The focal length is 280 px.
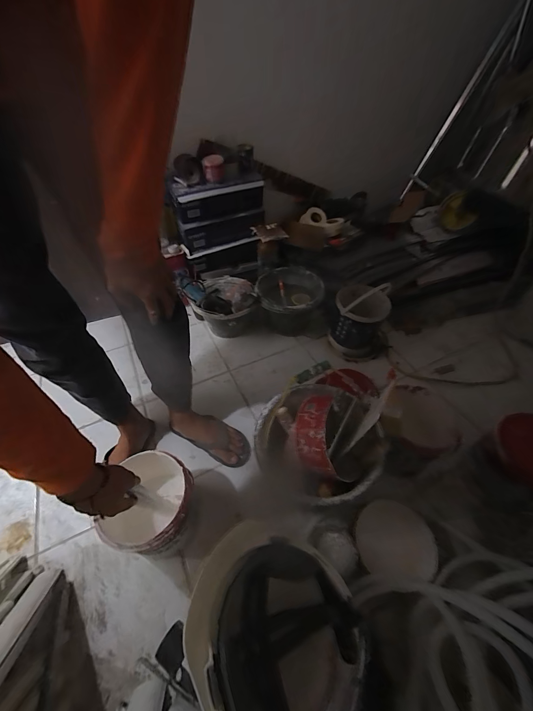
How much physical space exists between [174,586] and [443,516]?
0.661m

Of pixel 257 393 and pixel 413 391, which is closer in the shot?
pixel 413 391

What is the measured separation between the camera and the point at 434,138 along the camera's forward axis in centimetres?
146.8

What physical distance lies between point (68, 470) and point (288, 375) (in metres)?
0.763

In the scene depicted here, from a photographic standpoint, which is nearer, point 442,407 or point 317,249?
point 442,407

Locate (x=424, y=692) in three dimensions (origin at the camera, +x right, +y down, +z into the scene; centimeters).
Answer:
(27.0, 57.6, 48.3)

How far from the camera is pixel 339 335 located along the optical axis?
1034 mm

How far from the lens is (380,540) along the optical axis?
0.629 metres

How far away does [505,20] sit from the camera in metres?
1.216

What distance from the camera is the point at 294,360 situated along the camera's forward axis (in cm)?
108.3

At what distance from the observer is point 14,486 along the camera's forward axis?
2.506 ft

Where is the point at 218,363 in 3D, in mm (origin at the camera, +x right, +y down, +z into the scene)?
(-177, 29, 1050)

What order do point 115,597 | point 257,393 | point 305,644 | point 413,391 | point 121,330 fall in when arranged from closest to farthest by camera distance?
1. point 305,644
2. point 115,597
3. point 413,391
4. point 257,393
5. point 121,330

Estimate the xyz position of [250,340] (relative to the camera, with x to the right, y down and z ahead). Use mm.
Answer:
(-61, -60, 1110)

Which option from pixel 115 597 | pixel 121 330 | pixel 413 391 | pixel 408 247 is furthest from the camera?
pixel 408 247

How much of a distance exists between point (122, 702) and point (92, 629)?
0.430ft

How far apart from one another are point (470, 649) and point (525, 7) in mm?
2187

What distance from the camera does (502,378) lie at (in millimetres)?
1001

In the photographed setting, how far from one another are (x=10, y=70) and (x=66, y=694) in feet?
3.140

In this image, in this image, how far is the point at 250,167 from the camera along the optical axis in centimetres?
108.0

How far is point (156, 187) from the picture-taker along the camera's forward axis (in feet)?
1.147

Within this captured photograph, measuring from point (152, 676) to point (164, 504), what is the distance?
11.24 inches

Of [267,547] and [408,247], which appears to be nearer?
[267,547]
